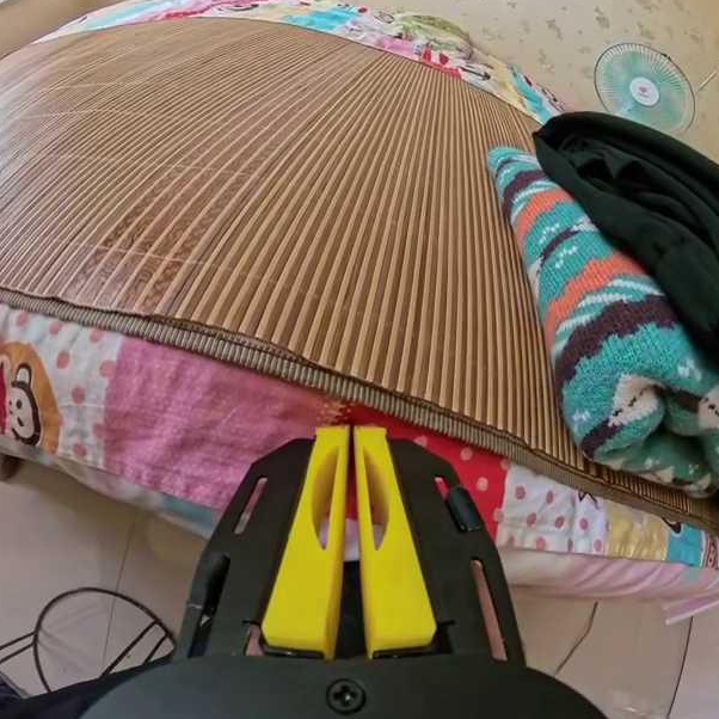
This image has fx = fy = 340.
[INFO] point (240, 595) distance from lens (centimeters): 5.4
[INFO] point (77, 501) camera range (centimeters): 67.8
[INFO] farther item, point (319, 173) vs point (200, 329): point (319, 173)
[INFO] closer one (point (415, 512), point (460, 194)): point (415, 512)
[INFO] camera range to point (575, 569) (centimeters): 22.2
